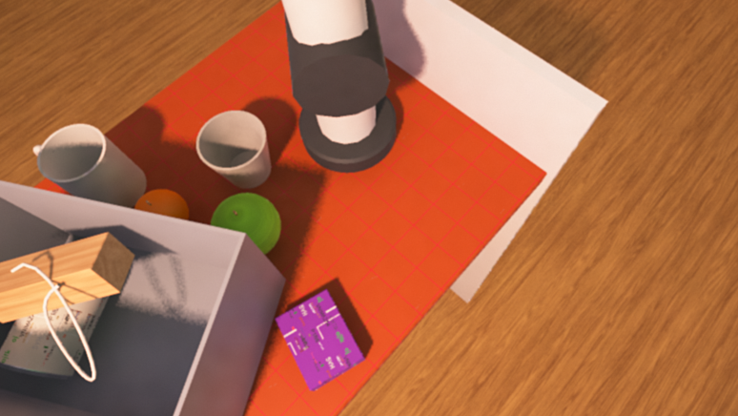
Which is more close to camera, the box @ (319, 340) or the cup @ (235, 148)?
=> Comparing the box @ (319, 340) with the cup @ (235, 148), the nearer to the camera is the box.
Tell me the distance between the camera and point (120, 265). I need it in centimetres.
=> From the viewpoint of this photo, point (120, 265) is 49.1 cm away.
Do you think the mug @ (80, 156) or the block @ (64, 267) is closer to the camera?
=> Comparing how far the mug @ (80, 156) and the block @ (64, 267) are from the camera, the nearer is the block.
What's the distance from my viewpoint to point (367, 130)? I need it in centimetres.
=> The camera sees point (367, 130) at a depth of 61.8 cm.
Estimate the distance between the camera and point (102, 196). I need it in centimetres.
=> The camera is separated from point (102, 196) by 59.7 cm.
